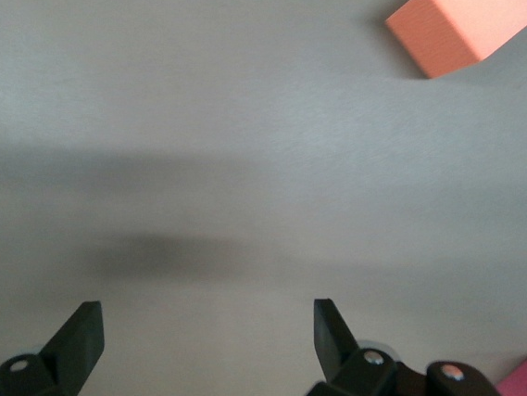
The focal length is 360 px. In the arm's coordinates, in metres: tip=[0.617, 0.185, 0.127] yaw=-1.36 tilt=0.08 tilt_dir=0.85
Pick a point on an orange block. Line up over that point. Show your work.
Orange block: at (462, 16)
Going straight down, the gripper lands at: (225, 238)
Error right in the picture ≈ 0.155 m
Error up in the picture ≈ 0.154 m
Picture right, in the arm's axes = (cos(yaw), sin(yaw)) = (cos(-1.36), sin(-1.36)) = (0.209, -0.978)
Picture up, in the arm's axes = (-sin(yaw), cos(yaw)) = (0.978, 0.209)
Move = error right × picture right + error up × picture up = 0.155 × (0.209, -0.978) + 0.154 × (0.978, 0.209) = (0.183, -0.119) m
Goal = tip + move = (0.617, 0.185) + (0.183, -0.119) = (0.800, 0.066) m
Length of the move = √(0.183² + (-0.119)²) = 0.218 m
Lined up before moving (within 0.02 m)? 0.218 ≥ 0.02, so no
